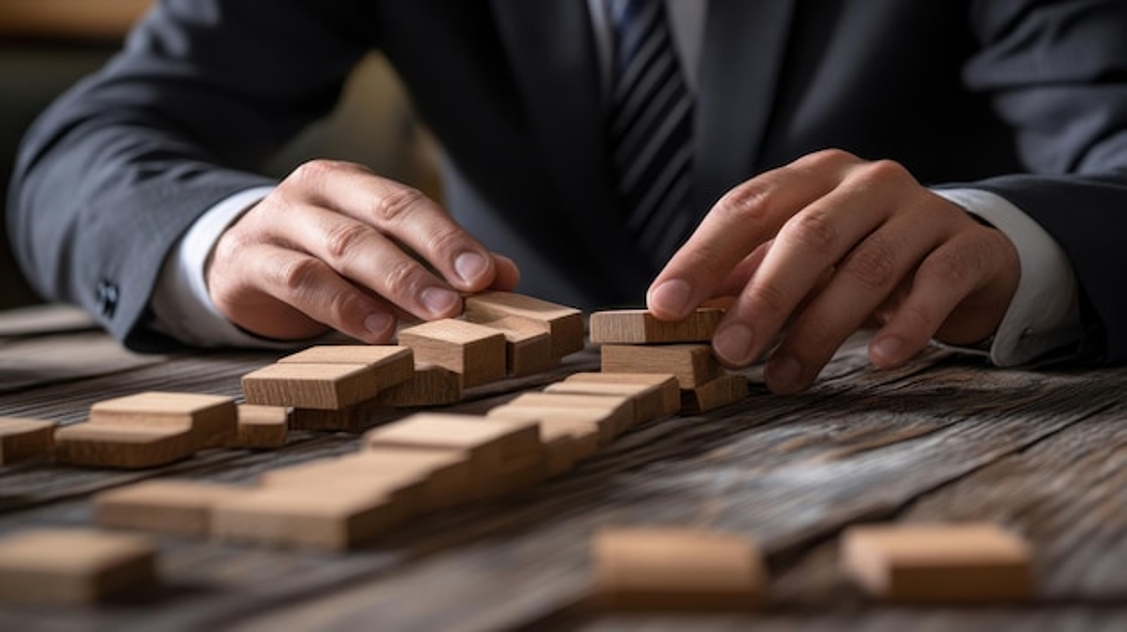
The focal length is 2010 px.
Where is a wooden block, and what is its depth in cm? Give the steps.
Position in the image: (306, 517)
Opposite edges: (213, 519), (402, 515)
Apparent size = √((402 - 213)² + (519 - 515)²) = 189 px
Physical size ≈ 4.9 cm
Depth = focal length × physical size / apparent size = 2010 × 4.9 / 189 = 52.1 cm
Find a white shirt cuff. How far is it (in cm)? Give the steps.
Position in the image: (1036, 287)
Opposite edges: (992, 193), (1052, 350)
Apparent size = √((1052 - 992)² + (350 - 193)²) = 168 px
Physical size ≈ 6.3 cm
Depth = focal length × physical size / apparent size = 2010 × 6.3 / 168 = 75.4 cm
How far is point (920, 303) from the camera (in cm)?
71.3
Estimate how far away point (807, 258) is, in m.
0.701
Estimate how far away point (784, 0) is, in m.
0.982
